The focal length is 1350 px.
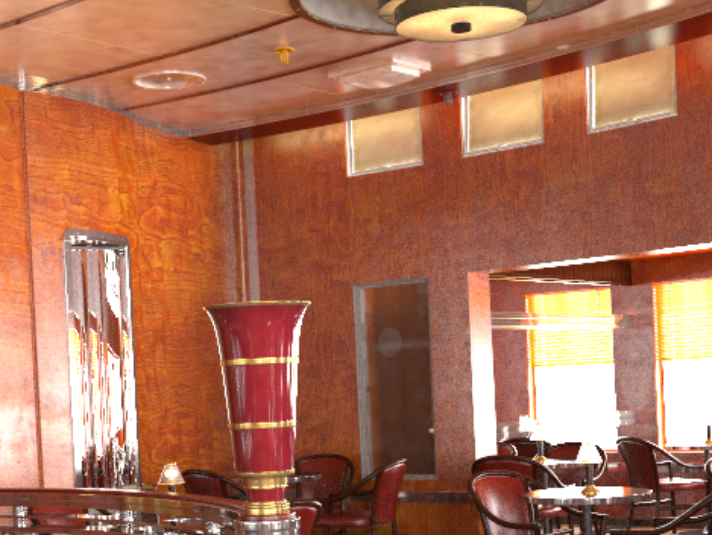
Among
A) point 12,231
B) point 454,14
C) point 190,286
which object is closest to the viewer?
point 454,14

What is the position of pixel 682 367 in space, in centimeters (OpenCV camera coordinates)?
(273, 84, 1141)

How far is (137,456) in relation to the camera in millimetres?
8695

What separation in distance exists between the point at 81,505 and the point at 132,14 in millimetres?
2443

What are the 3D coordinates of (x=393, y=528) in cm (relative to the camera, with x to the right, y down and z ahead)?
(26, 174, 894)

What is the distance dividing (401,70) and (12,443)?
10.4ft

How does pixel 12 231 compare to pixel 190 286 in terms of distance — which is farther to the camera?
pixel 190 286

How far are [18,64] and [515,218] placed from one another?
11.2 feet

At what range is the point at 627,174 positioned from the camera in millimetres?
8590

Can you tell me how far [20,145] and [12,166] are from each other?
0.52ft

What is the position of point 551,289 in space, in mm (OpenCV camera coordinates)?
(1518, 178, 10585)

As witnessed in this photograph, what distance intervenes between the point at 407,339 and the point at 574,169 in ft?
5.79

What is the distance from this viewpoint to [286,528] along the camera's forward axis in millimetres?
4705

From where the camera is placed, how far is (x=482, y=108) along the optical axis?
9.44 m

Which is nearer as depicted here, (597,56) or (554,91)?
(597,56)

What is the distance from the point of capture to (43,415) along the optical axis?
792cm

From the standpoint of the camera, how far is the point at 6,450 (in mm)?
7607

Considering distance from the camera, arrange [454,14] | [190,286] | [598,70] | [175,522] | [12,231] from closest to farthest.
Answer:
[175,522], [454,14], [12,231], [598,70], [190,286]

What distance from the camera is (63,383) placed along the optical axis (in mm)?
8066

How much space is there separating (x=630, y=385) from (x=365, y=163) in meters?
3.23

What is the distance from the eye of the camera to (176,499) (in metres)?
5.79

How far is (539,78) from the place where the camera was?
28.1 ft

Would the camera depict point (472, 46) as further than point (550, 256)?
No
